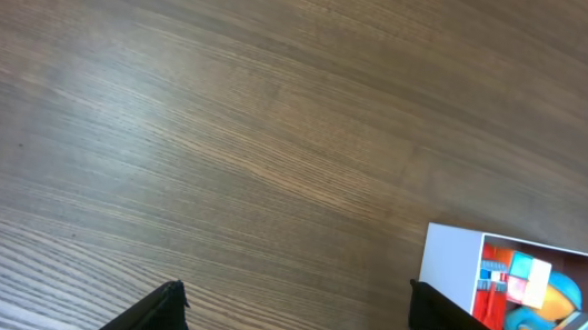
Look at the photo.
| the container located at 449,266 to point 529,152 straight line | 20 cm. |
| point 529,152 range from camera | 43 cm. |
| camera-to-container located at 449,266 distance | 34 cm. |
